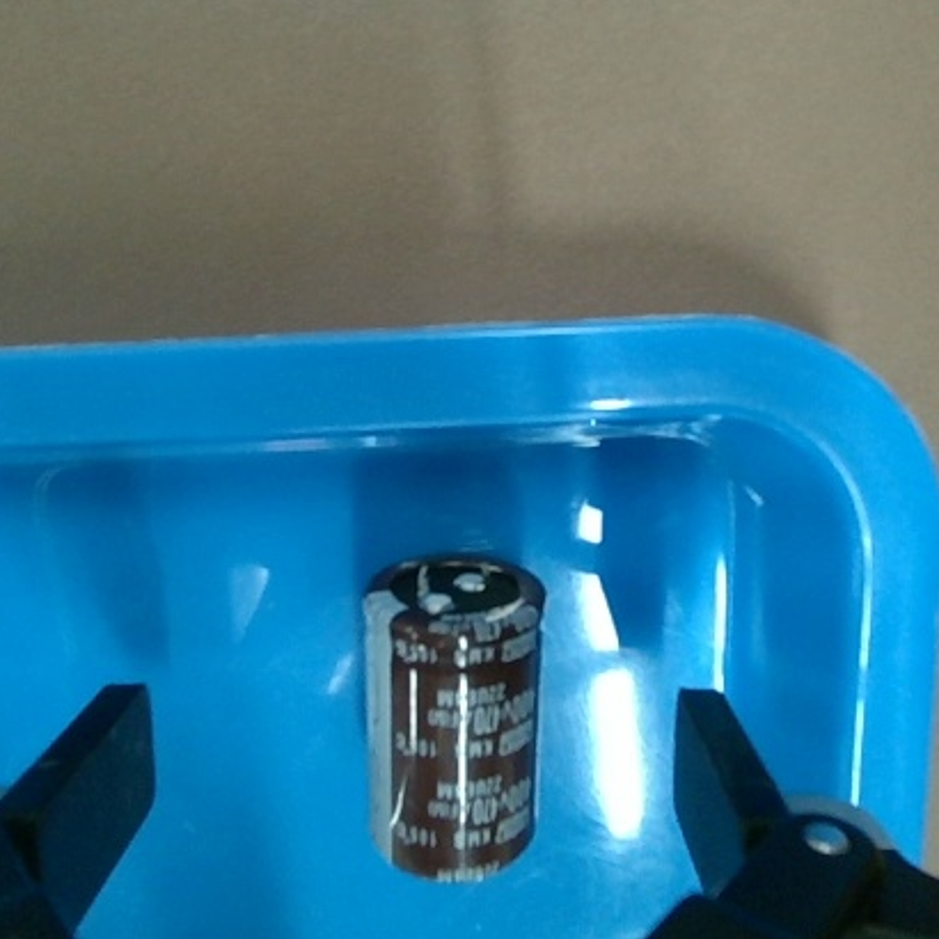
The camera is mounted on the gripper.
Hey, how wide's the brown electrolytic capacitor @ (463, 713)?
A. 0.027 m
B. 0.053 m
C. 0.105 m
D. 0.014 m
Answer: A
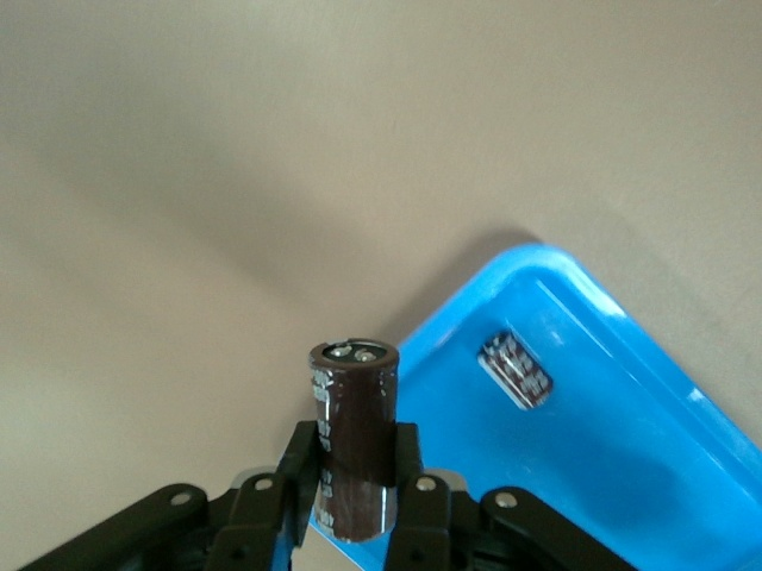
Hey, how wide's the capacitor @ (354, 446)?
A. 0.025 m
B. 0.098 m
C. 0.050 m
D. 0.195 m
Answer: A
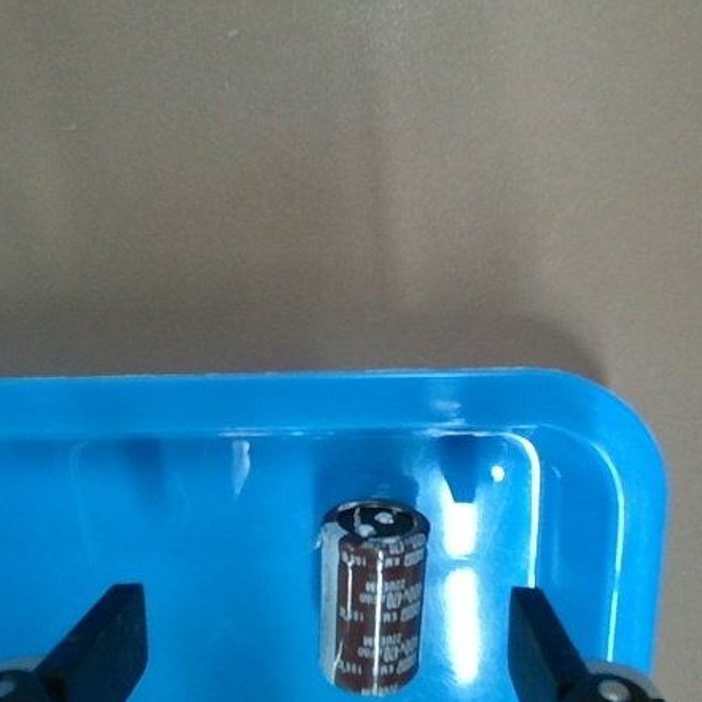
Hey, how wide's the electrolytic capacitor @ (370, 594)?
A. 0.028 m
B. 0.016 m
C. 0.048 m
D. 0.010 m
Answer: A
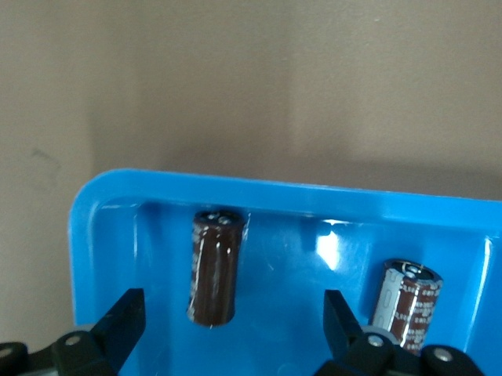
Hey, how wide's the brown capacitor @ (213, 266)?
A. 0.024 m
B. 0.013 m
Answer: A
